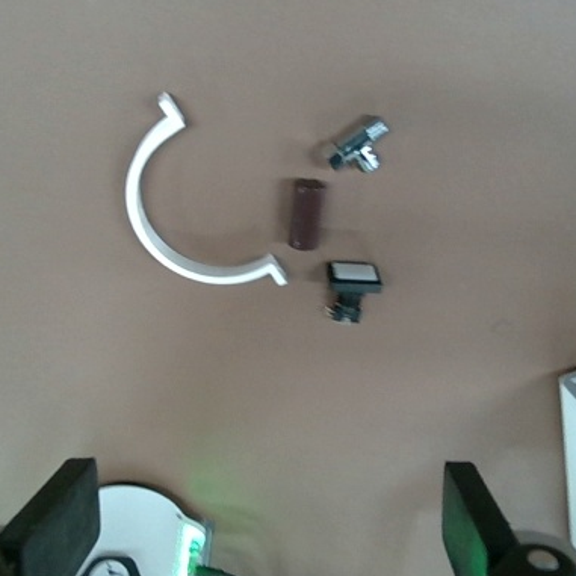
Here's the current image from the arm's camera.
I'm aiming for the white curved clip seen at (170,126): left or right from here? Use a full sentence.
The side of the gripper that the white curved clip seen at (170,126) is on is the left.

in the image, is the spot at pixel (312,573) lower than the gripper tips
Yes.

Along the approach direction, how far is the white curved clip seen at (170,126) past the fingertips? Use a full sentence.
In the pointing direction, the distance still to close between the jaws and the white curved clip seen at (170,126) is 341 mm.

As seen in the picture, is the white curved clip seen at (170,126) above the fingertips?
Yes.

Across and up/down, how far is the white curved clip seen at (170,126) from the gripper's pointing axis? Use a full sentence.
The alignment correction needed for the white curved clip seen at (170,126) in the gripper's frame is 105 mm to the left and 156 mm up.

